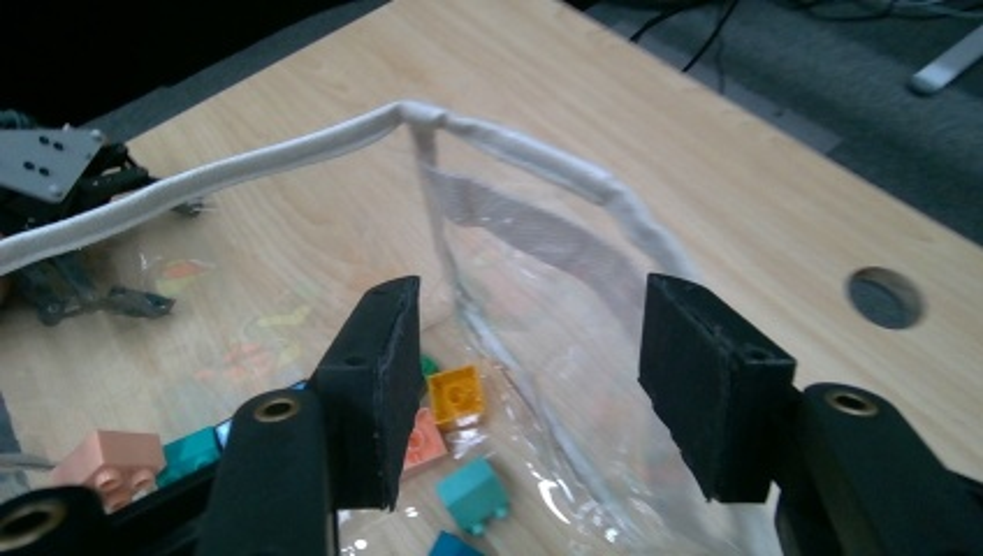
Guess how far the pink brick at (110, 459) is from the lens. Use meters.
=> about 0.226 meters
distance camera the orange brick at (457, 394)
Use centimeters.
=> about 31.7 centimeters
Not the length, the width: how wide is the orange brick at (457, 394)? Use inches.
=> about 1.4 inches
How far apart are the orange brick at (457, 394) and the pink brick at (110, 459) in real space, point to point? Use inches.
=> about 7.0 inches
